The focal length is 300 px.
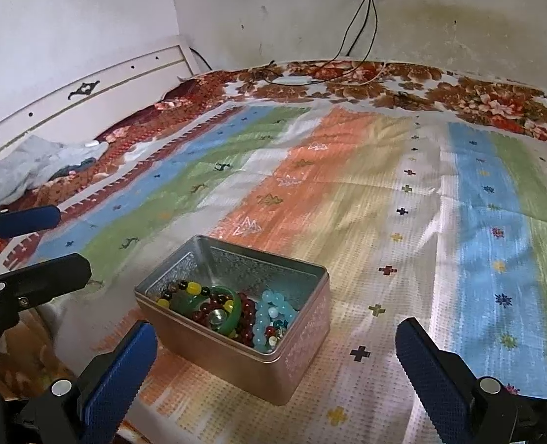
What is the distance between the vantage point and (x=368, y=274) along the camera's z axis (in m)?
0.307

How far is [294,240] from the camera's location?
0.369 metres

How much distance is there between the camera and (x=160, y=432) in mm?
182

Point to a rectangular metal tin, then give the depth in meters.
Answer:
[296, 363], 0.193 meters

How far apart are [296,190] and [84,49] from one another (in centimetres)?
107.0

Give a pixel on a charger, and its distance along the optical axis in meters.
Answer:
(294, 80), 1.049 meters

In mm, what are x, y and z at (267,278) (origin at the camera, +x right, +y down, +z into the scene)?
(-6, 51, 271)

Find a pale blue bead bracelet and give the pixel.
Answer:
(270,314)

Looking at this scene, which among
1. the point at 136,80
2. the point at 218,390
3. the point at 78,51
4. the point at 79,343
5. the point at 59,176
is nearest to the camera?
the point at 218,390

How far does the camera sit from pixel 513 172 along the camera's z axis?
444 mm

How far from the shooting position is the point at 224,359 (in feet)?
0.638

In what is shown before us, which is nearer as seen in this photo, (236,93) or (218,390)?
(218,390)

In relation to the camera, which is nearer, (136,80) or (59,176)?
(59,176)

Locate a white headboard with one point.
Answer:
(84, 107)

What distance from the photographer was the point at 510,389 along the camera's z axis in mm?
165

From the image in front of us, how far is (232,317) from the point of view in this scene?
0.876ft

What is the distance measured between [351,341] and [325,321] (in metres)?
0.031

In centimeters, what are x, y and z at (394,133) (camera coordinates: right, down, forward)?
(26.4, -19.8, 61.4)

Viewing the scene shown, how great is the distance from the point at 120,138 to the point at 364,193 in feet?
2.532

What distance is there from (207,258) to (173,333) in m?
0.093

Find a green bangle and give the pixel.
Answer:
[228,307]

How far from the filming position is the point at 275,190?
47.5cm
